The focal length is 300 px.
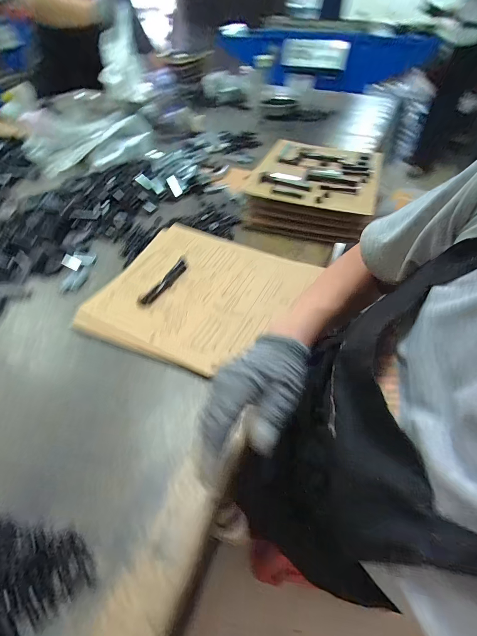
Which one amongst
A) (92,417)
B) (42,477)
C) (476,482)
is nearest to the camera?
(476,482)

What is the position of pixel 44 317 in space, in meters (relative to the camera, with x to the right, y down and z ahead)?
(-0.351, -0.002, 0.535)

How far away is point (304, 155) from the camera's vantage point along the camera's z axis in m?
0.88

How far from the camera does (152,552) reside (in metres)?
0.31

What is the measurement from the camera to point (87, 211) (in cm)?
74.1

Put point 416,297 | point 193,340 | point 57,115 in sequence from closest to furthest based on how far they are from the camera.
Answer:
point 416,297 < point 193,340 < point 57,115

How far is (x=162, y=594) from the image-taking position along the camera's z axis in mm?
286

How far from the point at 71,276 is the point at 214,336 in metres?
0.35

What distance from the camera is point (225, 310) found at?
0.53m

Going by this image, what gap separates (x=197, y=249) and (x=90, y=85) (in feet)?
5.55

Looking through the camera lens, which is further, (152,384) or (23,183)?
(23,183)

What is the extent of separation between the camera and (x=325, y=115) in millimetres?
1663

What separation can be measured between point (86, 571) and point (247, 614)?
738 mm

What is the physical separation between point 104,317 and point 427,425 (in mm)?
471

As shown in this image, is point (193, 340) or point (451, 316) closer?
point (451, 316)

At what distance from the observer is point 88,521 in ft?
1.05

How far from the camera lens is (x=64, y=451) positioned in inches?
14.69

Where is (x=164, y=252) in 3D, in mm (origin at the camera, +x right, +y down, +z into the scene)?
(-155, -137, 622)

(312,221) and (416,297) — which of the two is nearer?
(416,297)

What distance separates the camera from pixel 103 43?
1.19 meters

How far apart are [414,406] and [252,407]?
0.401ft

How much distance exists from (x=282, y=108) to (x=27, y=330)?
155.9cm

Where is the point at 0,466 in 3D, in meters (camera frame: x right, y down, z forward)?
(-0.288, 0.180, 0.358)
